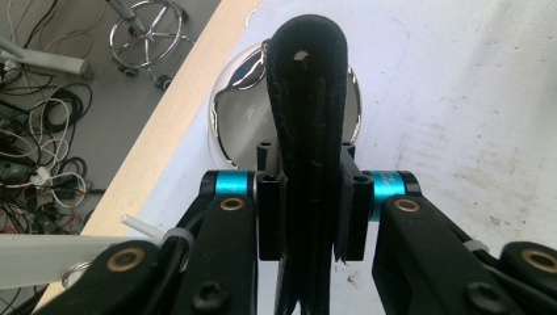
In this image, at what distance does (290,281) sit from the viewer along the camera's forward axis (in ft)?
0.31

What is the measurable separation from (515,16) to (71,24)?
5.767 feet

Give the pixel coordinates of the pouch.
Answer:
(309,99)

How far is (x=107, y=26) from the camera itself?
1.34 metres

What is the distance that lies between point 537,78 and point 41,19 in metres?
1.99

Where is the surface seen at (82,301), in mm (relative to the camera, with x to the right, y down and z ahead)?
(-34, 25, 48)

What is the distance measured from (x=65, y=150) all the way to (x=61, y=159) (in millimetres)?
41

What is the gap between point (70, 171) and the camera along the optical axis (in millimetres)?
1166

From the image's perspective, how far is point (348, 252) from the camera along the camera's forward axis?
8.4cm

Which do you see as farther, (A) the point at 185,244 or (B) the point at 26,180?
(B) the point at 26,180

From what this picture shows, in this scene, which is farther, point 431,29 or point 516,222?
point 431,29

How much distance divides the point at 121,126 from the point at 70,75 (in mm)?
418

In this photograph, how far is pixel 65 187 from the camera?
1145mm

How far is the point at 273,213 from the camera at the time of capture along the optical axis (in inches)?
3.28

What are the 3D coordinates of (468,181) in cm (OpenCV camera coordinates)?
(18.5, 2.4, 27.7)

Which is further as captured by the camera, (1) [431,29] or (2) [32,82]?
(2) [32,82]

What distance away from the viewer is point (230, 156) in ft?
0.78

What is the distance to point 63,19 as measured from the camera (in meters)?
1.42
